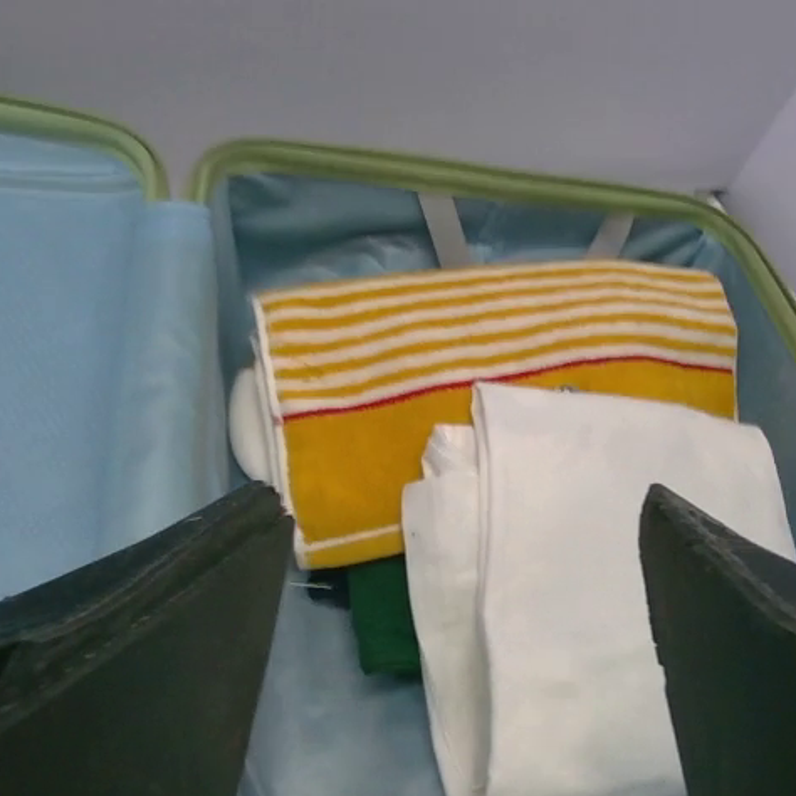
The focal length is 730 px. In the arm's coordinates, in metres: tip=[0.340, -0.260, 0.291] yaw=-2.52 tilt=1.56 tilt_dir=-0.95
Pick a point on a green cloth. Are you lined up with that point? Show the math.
Green cloth: at (388, 650)
Spot straight below the gripper: (292, 777)
Gap right in the image ≈ 0.033 m
Gap up in the image ≈ 0.054 m
Image right, in the arm's axes = (cos(yaw), sin(yaw)) = (cos(-2.52), sin(-2.52)) = (-0.813, -0.582)
Image up, in the arm's axes = (-sin(yaw), cos(yaw)) = (0.582, -0.813)
Move = gap right × image right + gap up × image up = 0.033 × (-0.813, -0.582) + 0.054 × (0.582, -0.813) = (0.005, -0.063) m
Goal = tip + move = (0.340, -0.260) + (0.005, -0.063) = (0.345, -0.323) m
Length of the move = √(0.005² + (-0.063)²) = 0.063 m
Lined up (within 0.02 m)? 0.063 ≥ 0.02, so no
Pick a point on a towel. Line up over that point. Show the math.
Towel: at (541, 675)
Spot straight below the gripper: (292, 777)
Gap right in the image ≈ 0.100 m
Gap up in the image ≈ 0.037 m
Image right, in the arm's axes = (cos(yaw), sin(yaw)) = (cos(-2.52), sin(-2.52)) = (-0.813, -0.582)
Image up, in the arm's axes = (-sin(yaw), cos(yaw)) = (0.582, -0.813)
Move = gap right × image right + gap up × image up = 0.100 × (-0.813, -0.582) + 0.037 × (0.582, -0.813) = (-0.060, -0.088) m
Goal = tip + move = (0.340, -0.260) + (-0.060, -0.088) = (0.280, -0.348) m
Length of the move = √((-0.060)² + (-0.088)²) = 0.107 m
Lined up before moving (within 0.02 m)? 0.107 ≥ 0.02, so no
